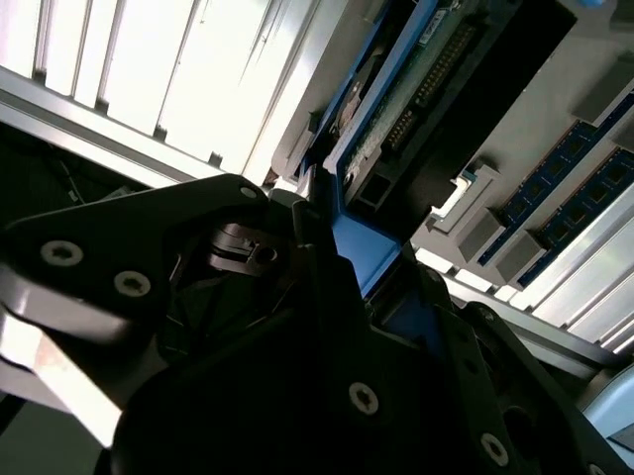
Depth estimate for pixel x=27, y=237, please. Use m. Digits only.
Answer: 0.066
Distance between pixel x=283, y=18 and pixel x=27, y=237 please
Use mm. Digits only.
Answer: 205
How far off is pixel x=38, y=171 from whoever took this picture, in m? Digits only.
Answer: 1.156
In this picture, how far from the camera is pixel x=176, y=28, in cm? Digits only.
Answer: 22.9
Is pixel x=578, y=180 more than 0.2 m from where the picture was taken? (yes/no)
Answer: Yes.
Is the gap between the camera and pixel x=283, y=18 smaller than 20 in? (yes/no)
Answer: Yes.
